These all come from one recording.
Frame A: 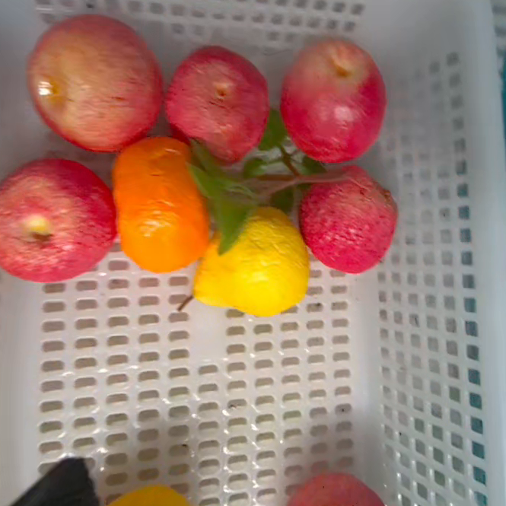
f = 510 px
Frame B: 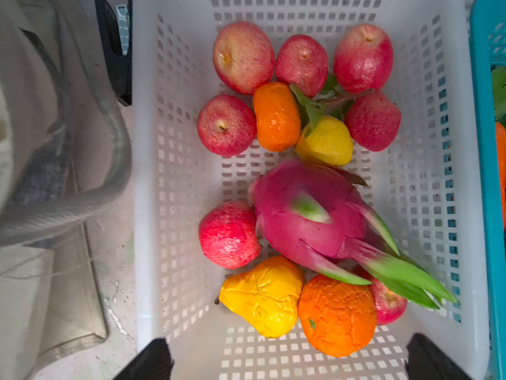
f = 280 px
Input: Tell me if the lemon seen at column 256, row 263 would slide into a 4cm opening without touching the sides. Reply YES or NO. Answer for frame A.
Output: NO
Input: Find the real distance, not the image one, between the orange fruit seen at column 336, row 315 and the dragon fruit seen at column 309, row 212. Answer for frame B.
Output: Best guess: 8.0cm.
